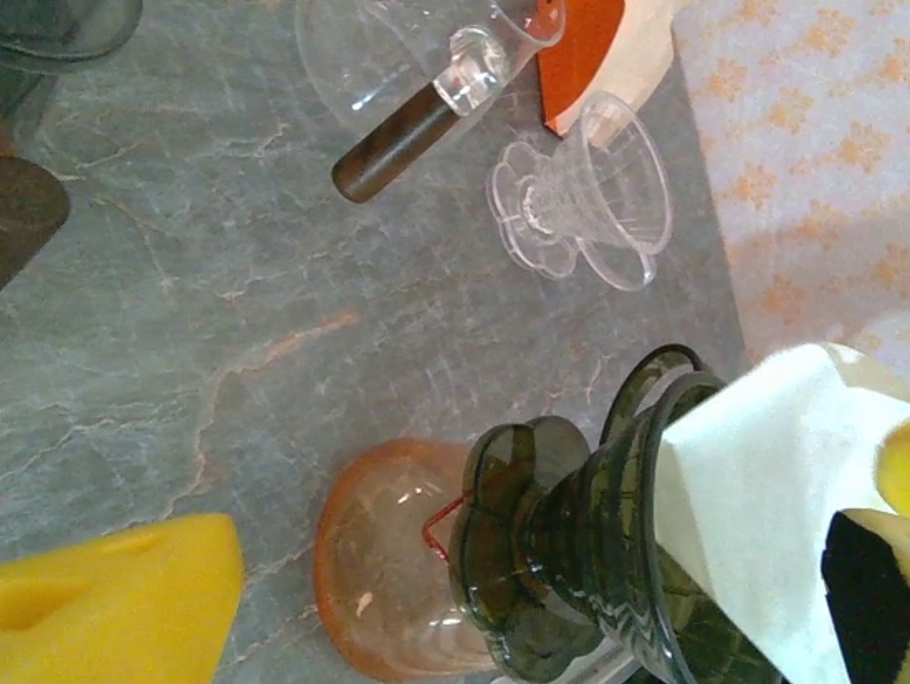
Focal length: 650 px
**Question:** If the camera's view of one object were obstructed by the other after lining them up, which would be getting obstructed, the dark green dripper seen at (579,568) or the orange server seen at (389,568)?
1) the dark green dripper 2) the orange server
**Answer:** 2)

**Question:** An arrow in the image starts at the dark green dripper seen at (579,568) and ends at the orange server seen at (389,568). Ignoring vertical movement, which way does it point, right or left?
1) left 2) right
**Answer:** 1)

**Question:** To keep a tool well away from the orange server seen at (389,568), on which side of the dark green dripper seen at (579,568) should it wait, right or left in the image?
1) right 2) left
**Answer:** 1)

